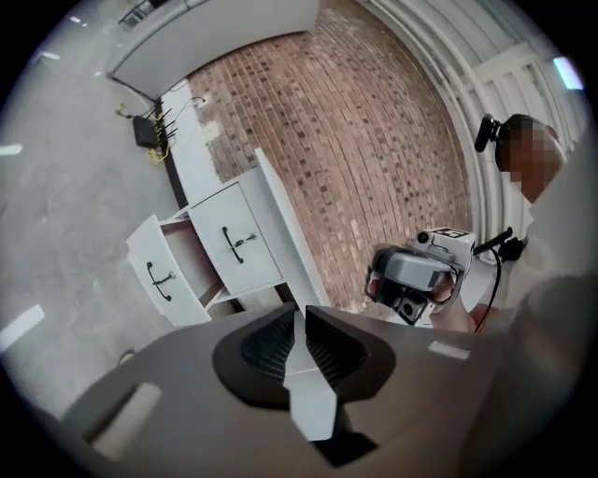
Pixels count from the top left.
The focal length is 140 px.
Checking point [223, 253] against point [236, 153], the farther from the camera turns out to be point [236, 153].
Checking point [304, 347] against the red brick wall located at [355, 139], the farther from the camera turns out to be the red brick wall located at [355, 139].
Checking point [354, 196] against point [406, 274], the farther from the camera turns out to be point [354, 196].
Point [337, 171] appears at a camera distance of 85cm.
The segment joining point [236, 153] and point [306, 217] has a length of 63cm.
